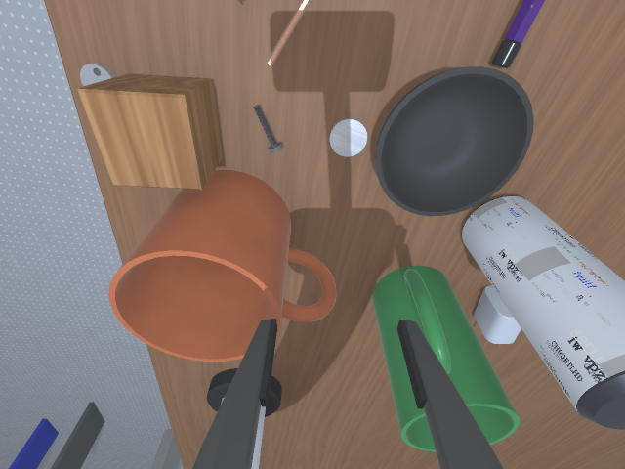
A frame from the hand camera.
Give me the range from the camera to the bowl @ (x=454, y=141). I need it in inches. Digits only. 7.4
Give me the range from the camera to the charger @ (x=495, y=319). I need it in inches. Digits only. 9.8
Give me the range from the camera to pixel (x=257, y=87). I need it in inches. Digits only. 6.9
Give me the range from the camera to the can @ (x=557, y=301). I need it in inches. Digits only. 5.7
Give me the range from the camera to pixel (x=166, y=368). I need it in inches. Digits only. 13.9
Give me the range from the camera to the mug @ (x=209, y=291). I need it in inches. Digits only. 8.8
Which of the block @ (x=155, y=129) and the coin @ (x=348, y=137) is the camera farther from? coin
